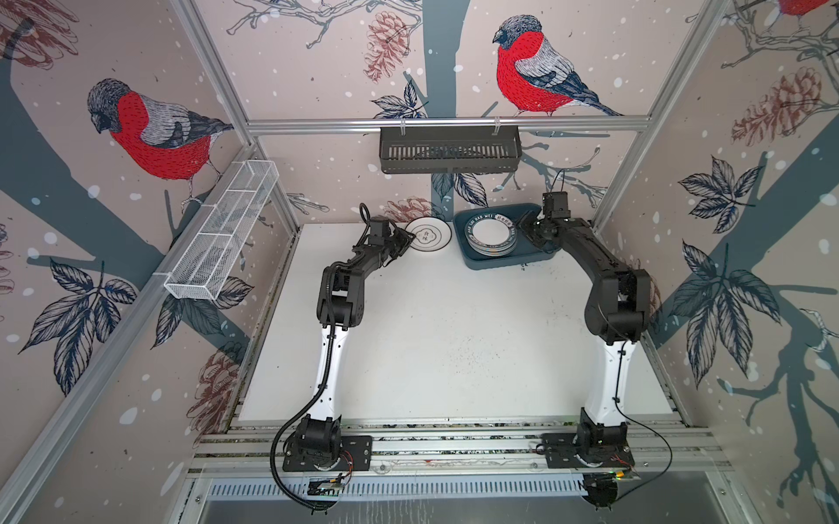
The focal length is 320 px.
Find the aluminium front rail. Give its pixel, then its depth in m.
(400, 448), 0.757 m
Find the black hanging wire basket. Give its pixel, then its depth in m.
(429, 150), 1.075 m
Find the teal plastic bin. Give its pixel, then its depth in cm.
(473, 259), 107.6 cm
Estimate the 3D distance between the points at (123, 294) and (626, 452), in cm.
110.8
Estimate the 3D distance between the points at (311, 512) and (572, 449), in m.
0.596
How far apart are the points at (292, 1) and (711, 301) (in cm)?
120.7
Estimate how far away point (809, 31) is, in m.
0.547
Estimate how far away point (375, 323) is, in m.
0.976
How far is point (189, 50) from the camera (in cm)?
76.4
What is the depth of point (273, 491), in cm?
70.3
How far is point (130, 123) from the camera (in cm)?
60.9
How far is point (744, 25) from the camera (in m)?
0.672
